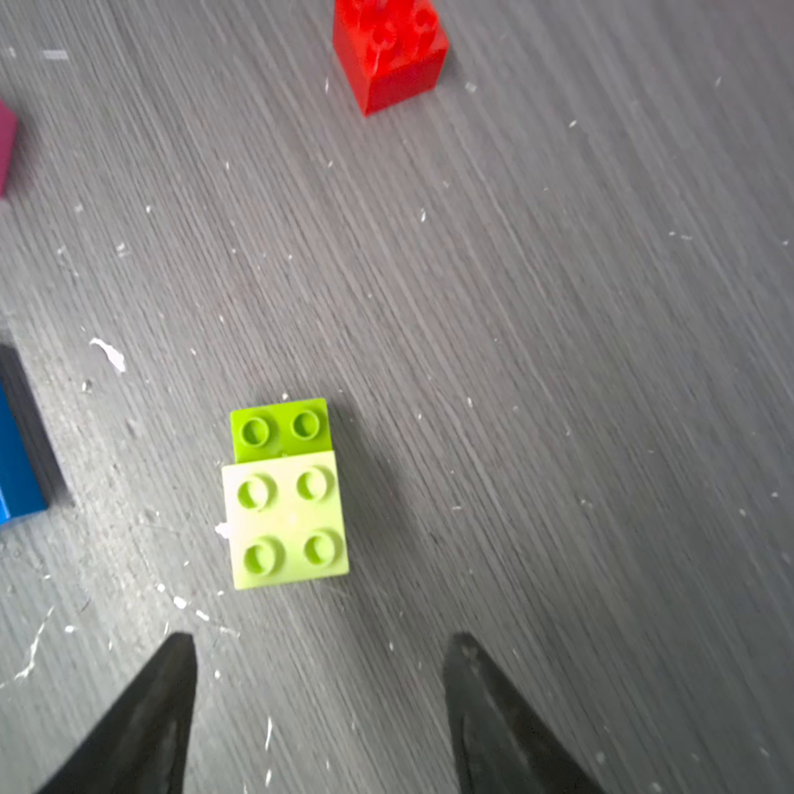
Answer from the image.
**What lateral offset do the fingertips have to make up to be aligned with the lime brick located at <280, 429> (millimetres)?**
Left by 19 millimetres.

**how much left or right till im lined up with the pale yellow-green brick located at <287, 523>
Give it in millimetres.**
Left by 14 millimetres.

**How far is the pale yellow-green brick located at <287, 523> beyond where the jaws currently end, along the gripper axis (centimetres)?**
Approx. 3.2 centimetres.

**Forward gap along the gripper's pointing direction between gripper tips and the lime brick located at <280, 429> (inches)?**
Approx. 2.3 inches.

